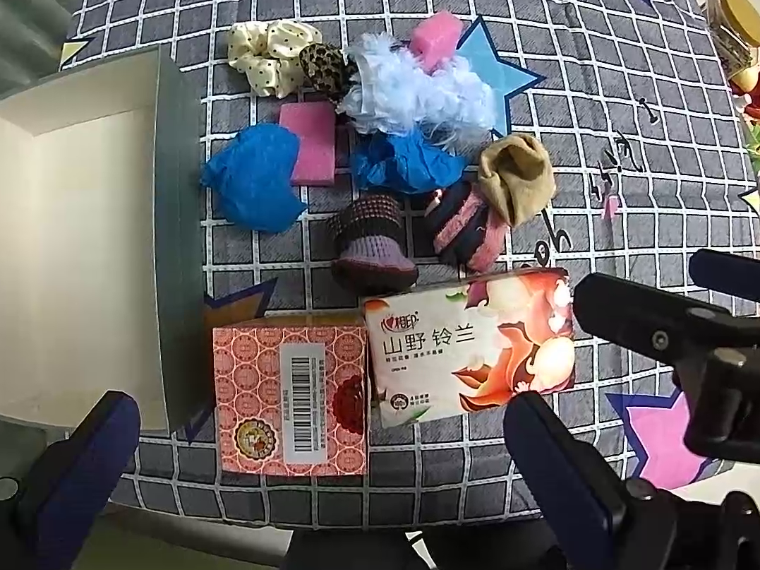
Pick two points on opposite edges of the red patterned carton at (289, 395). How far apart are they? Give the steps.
True span ≈ 7.5 cm
Edges: (215, 397), (365, 394)
Span in pixels = √((365 - 215)² + (397 - 394)²) = 150 px
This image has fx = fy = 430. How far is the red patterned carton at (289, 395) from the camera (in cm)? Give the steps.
Depth = focal length × true span / span in pixels = 430 × 7.5 / 150 = 21.5 cm
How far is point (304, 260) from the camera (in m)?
0.36
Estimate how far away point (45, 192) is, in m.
0.38
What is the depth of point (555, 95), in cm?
34.1
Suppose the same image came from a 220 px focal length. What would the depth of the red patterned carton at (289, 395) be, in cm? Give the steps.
Depth = focal length × true span / span in pixels = 220 × 7.5 / 150 = 11.0 cm
